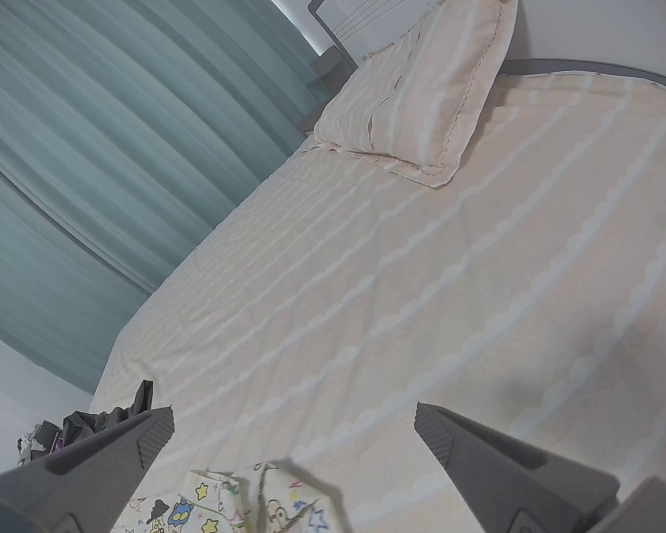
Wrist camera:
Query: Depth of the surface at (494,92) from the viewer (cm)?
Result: about 40.3 cm
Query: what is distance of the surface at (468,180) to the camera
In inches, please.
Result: about 13.4 in
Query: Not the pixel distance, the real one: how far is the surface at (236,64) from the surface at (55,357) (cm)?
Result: about 265.3 cm
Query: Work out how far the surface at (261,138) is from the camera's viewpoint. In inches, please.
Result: about 51.8 in
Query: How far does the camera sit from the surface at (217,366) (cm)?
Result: about 40.8 cm
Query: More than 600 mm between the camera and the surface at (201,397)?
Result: no
